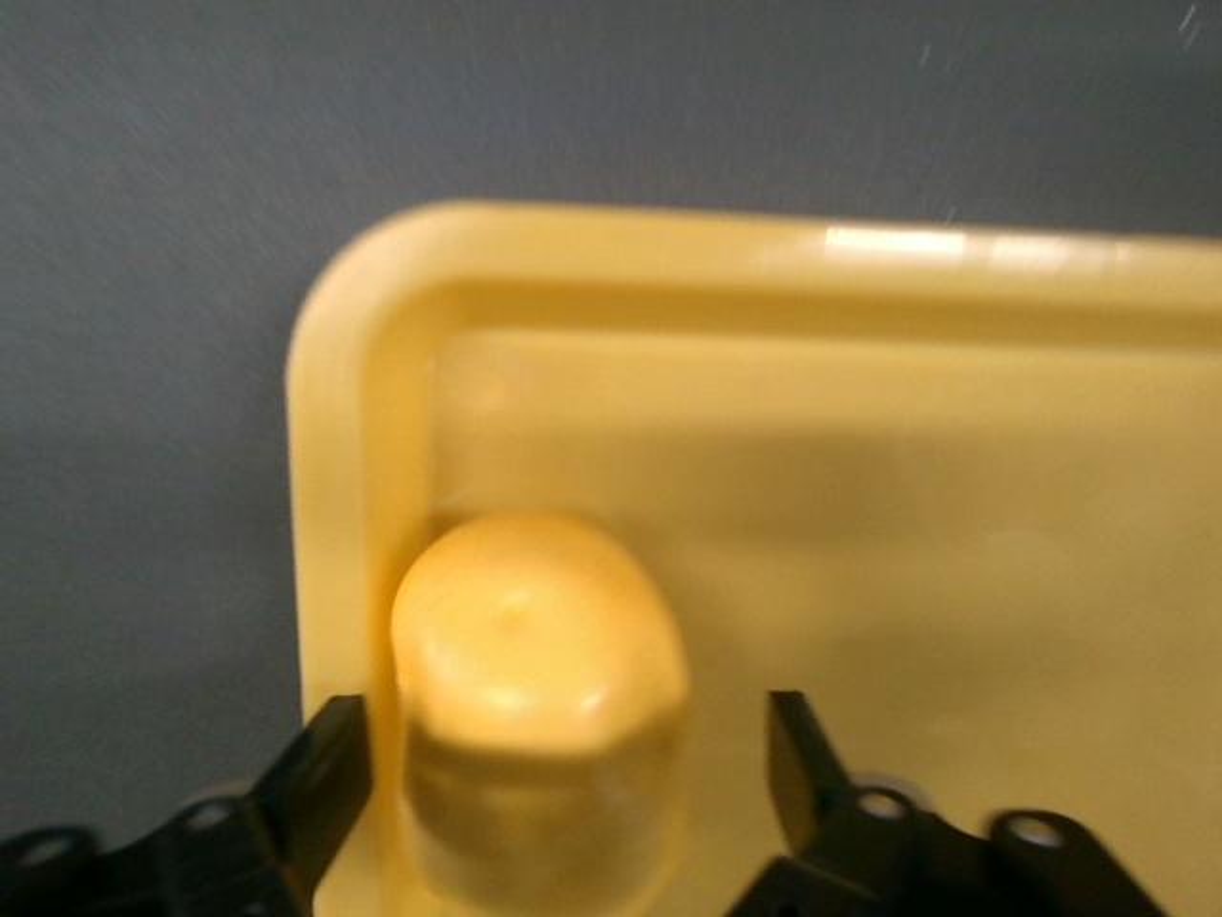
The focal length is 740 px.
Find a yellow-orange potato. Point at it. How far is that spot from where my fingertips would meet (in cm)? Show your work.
Where the fingertips would meet: at (570, 746), depth ≈ 16.4 cm
Yellow-orange potato: at (537, 650), depth ≈ 14.5 cm
Ahead = object depth − fingertip depth = 14.5 − 16.4 = -1.9 cm
Right of the fingertips ≈ -0.5 cm
Down from the fingertips ≈ -2.6 cm
Total distance = √(ahead² + right² + down²) = √((-1.9)² + (-0.5)² + (-2.6)²) = 3.3 cm
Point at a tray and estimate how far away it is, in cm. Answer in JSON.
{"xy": [764, 249], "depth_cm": 16.0}
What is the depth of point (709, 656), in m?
0.195
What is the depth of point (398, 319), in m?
0.154
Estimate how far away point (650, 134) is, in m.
0.176
